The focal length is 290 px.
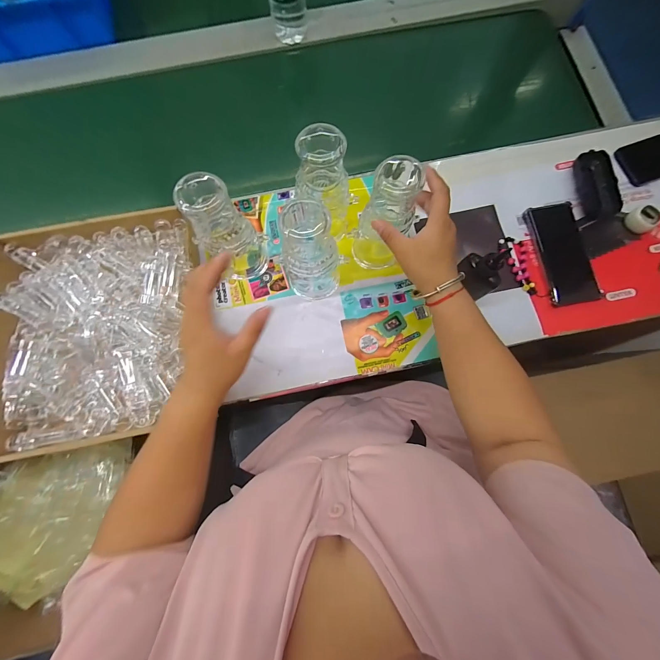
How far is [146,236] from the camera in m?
0.446

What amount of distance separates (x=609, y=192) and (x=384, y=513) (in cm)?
59.2

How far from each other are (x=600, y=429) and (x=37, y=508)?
1.167 metres

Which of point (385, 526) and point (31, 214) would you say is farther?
point (31, 214)

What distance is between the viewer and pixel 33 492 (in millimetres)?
606

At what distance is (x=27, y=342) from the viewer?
1.277ft

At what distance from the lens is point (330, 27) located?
58.8cm

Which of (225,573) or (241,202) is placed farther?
(241,202)

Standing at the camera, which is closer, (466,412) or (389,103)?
(466,412)

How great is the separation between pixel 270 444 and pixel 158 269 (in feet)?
1.036

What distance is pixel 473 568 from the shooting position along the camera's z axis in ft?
0.653

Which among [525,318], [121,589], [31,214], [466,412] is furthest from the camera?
[31,214]

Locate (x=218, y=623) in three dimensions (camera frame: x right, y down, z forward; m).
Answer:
(-0.076, 0.199, 0.198)

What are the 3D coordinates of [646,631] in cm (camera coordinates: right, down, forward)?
(18.2, 17.3, 16.8)

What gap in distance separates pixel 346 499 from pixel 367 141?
3.096 ft

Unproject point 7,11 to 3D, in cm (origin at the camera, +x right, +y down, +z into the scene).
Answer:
(-55.9, -55.2, 50.6)

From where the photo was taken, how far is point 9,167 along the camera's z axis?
773 mm

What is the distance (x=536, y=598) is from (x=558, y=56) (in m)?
0.935

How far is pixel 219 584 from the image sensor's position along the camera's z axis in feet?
0.723

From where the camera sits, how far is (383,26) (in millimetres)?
584

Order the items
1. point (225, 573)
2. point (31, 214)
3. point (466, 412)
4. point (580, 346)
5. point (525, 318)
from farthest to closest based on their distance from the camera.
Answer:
1. point (31, 214)
2. point (580, 346)
3. point (525, 318)
4. point (466, 412)
5. point (225, 573)

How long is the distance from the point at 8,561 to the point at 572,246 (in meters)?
1.146

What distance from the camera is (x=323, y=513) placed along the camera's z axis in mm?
247
